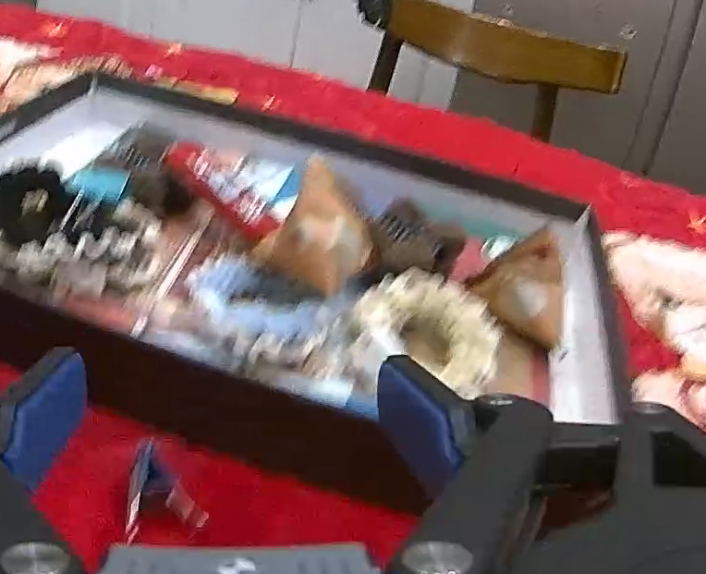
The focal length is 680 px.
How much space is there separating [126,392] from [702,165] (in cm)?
140.7

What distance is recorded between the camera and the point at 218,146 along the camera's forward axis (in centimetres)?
40.8

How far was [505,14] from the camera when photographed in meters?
1.291

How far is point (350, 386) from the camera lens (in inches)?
10.67

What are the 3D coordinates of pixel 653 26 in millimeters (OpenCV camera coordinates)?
(621, -491, 1217)

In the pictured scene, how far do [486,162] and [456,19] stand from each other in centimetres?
65.0

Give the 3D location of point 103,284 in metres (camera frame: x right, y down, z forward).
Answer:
(-0.105, 0.000, 0.279)

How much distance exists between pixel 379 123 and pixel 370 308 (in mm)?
277

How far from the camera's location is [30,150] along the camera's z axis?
1.152 feet

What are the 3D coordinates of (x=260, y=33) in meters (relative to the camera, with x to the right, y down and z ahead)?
(-0.244, -0.691, 1.785)

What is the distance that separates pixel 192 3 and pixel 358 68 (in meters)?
0.511

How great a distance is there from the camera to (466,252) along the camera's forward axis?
374 mm

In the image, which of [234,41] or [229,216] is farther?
[234,41]

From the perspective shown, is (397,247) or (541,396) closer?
(541,396)

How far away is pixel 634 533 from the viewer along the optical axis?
0.210 ft

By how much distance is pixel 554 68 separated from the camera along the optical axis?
1033 mm

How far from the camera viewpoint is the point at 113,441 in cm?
22.7

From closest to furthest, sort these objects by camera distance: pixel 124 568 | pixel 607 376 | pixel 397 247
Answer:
pixel 124 568, pixel 607 376, pixel 397 247

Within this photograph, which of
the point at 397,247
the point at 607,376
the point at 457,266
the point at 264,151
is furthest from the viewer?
the point at 264,151

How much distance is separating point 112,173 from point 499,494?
0.919 ft

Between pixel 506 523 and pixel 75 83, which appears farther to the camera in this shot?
pixel 75 83

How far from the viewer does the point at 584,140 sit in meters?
1.384

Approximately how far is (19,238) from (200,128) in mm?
172
